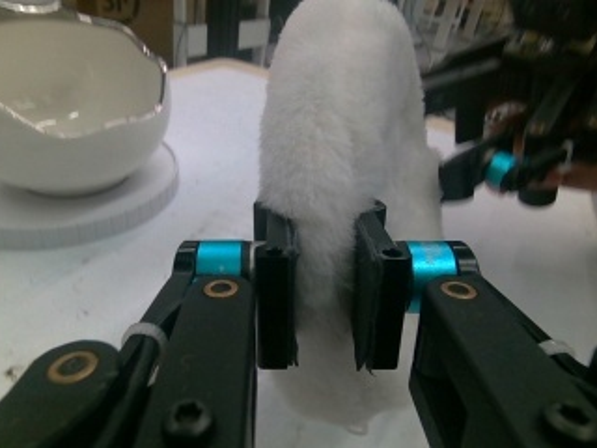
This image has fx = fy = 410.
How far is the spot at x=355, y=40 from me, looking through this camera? 0.124 m
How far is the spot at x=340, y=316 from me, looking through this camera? 0.101 m
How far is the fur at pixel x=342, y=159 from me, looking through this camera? 0.105 m
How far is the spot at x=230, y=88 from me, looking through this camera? 0.567 m
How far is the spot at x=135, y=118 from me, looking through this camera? 0.237 m
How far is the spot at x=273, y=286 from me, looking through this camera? 0.087 m
